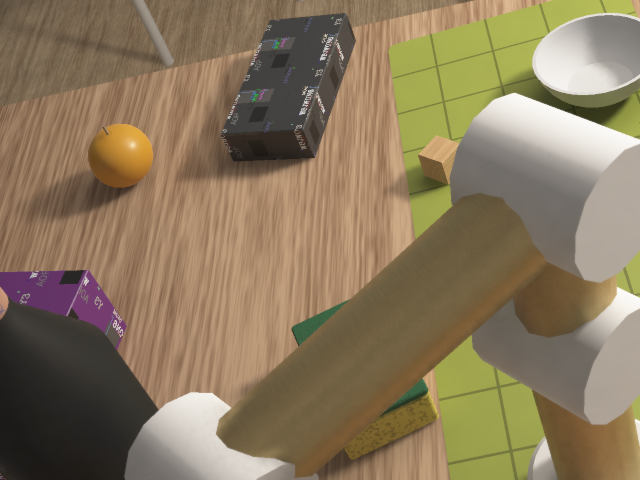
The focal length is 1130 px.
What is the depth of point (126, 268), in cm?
101.0
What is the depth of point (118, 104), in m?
1.188
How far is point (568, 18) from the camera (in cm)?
105.8
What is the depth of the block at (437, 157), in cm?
96.5
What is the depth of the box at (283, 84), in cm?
113.0
